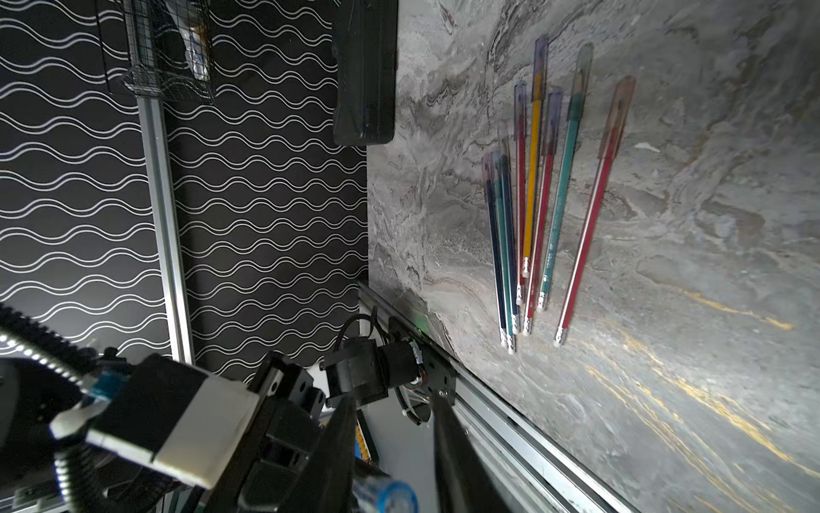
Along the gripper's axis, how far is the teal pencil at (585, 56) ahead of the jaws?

Estimated 19.4 cm.

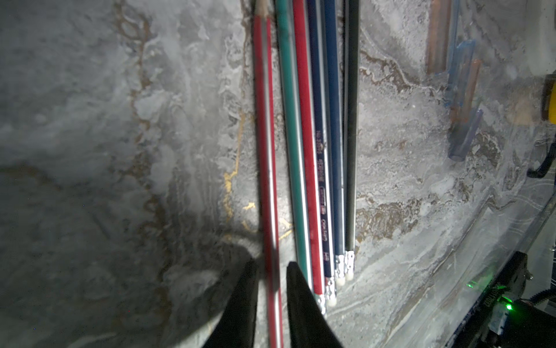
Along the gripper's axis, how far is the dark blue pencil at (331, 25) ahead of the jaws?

Estimated 4.9 cm.

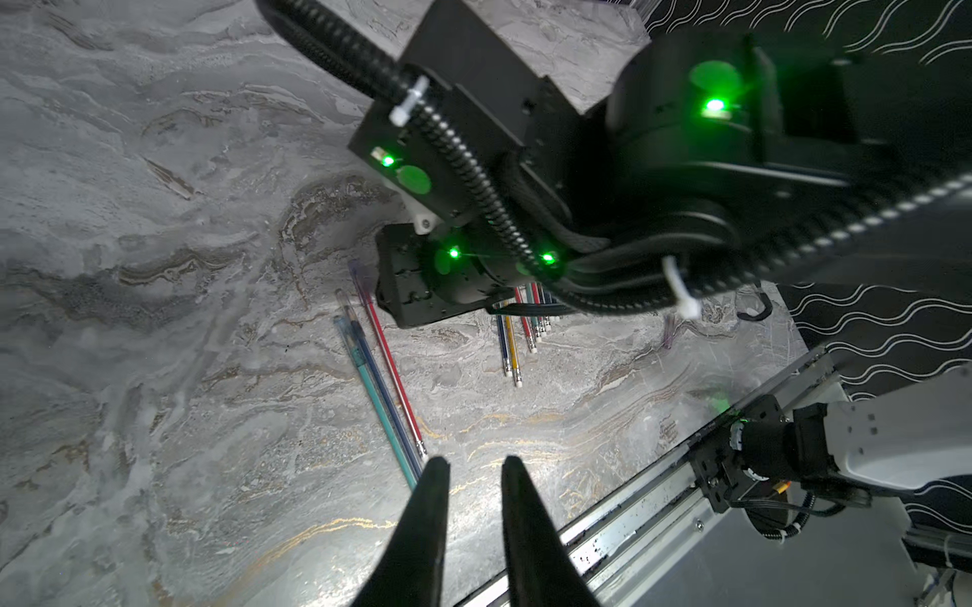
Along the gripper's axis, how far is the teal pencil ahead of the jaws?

Estimated 21.2 cm.

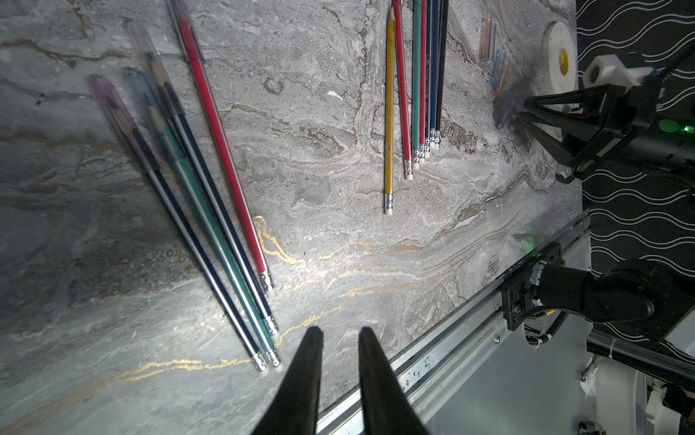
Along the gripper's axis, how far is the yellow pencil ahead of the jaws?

Estimated 21.4 cm.

